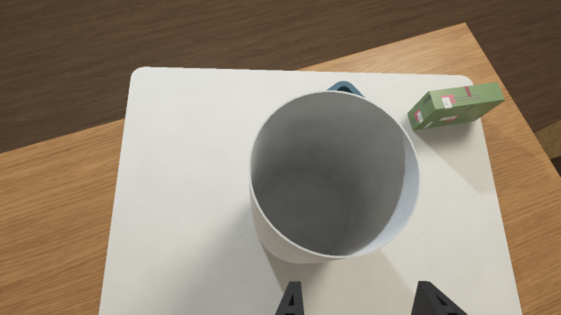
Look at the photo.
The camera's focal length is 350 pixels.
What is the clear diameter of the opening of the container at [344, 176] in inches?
3.9 inches
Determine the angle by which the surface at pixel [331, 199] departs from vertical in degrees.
90 degrees
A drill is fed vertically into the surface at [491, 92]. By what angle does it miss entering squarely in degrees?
0 degrees
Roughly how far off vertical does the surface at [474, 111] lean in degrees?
0 degrees
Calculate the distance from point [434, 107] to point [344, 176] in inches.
4.7 inches
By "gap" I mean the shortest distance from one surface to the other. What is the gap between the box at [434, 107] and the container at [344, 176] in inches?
4.6 inches
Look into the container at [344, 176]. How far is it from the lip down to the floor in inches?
6.5 inches
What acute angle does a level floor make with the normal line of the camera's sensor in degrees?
71 degrees
